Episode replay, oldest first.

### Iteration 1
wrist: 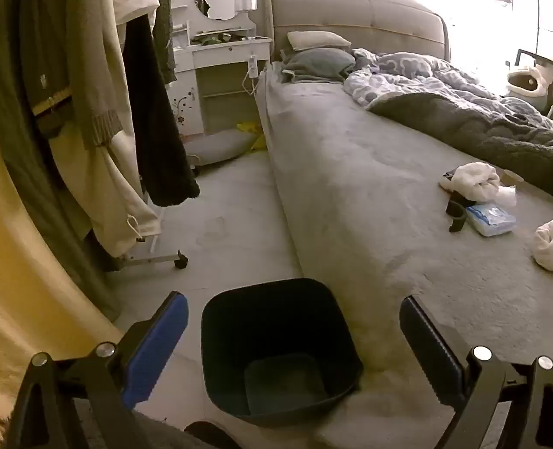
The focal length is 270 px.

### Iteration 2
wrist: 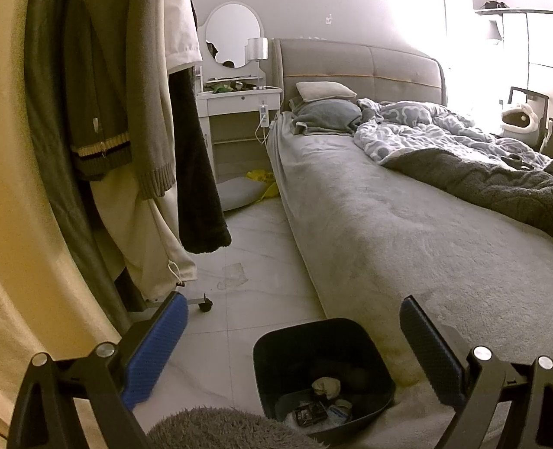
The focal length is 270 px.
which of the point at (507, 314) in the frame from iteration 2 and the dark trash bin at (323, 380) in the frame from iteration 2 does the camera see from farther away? the dark trash bin at (323, 380) in the frame from iteration 2
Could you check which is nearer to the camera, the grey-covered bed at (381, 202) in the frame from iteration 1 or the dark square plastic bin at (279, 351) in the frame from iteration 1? the grey-covered bed
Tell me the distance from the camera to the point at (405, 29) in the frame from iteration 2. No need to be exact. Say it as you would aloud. one thousand six hundred fifty-two millimetres
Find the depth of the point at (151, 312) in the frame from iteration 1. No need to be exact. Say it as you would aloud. seven hundred millimetres
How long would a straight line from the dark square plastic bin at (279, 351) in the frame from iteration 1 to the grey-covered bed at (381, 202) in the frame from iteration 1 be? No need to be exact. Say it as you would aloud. four hundred six millimetres
